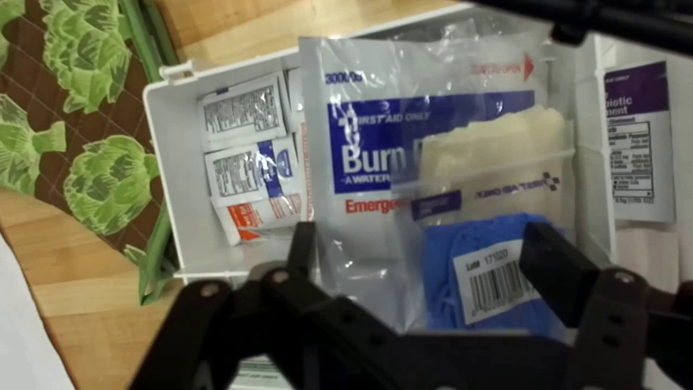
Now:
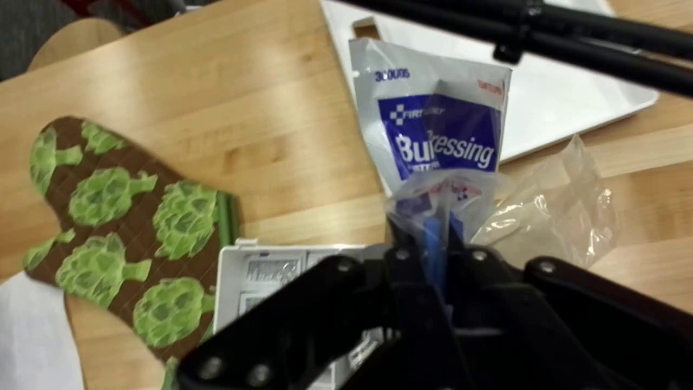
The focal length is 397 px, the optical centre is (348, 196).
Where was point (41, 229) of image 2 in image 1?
out of view
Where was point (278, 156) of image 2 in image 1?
out of view
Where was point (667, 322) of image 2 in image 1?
on the gripper
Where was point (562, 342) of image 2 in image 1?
on the gripper
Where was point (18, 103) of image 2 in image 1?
out of view
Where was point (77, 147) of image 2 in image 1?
out of view
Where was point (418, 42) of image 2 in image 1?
out of view
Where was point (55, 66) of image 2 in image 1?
out of view
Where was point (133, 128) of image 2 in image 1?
out of view
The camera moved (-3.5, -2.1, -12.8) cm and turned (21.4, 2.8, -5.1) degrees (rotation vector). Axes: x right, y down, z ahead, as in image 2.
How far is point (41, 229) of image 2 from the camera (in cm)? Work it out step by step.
Same point in image 1: out of view, so can't triangulate
Estimated depth ≈ 45.9 cm
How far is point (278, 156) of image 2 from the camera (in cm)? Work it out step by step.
Same point in image 1: out of view, so can't triangulate
Estimated depth ≈ 39.4 cm
